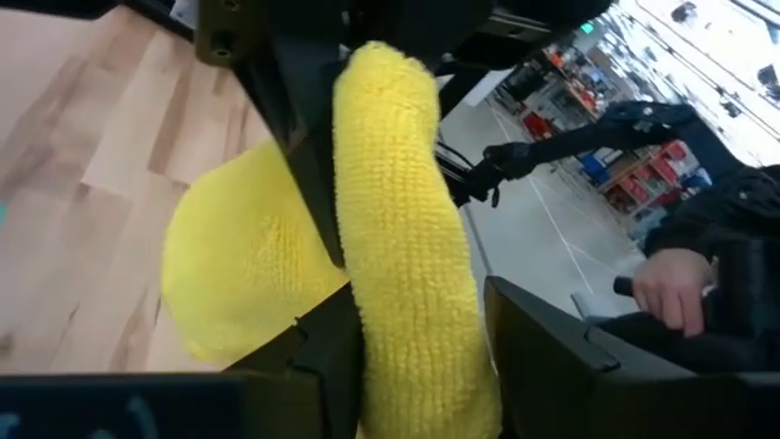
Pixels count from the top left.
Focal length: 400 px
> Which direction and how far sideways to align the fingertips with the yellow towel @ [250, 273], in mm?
57 mm left or so.
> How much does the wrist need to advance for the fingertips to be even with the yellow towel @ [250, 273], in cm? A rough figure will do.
2 cm along the approach axis.
